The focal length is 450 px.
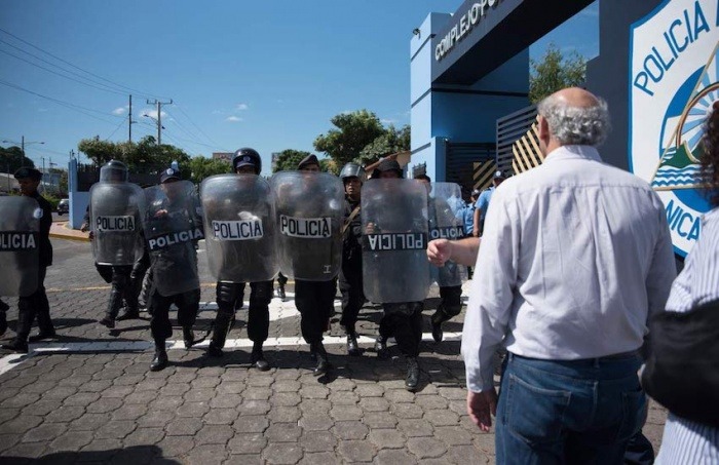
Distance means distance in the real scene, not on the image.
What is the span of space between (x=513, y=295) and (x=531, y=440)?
17.9 inches

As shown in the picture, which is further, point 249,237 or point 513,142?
point 513,142

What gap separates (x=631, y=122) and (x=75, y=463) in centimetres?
517

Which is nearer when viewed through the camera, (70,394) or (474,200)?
(70,394)

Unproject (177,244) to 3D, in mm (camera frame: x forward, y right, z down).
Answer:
(4000, -1620, 110)

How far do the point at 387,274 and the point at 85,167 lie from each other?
23941mm

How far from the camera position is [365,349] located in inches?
182

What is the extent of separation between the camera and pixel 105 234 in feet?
15.4

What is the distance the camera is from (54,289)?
781 centimetres

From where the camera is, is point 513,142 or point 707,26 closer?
point 707,26

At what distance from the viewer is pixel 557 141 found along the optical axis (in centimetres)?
153

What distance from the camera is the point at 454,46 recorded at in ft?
33.5

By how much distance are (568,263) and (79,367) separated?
173 inches

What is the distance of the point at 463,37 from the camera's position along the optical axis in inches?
384

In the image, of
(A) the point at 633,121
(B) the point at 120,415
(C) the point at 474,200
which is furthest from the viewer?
(C) the point at 474,200

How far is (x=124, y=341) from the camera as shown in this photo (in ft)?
16.1

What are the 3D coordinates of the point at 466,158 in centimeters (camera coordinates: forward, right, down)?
(1160, 277, -191)

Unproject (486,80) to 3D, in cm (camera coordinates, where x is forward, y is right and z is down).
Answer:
(1160, 327, -392)

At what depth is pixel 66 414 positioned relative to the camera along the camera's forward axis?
10.6ft

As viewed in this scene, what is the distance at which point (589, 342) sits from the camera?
1.38 metres

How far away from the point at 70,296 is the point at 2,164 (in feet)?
298

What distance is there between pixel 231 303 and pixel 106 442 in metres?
1.49

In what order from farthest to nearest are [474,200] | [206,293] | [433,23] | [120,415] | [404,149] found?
1. [404,149]
2. [433,23]
3. [474,200]
4. [206,293]
5. [120,415]
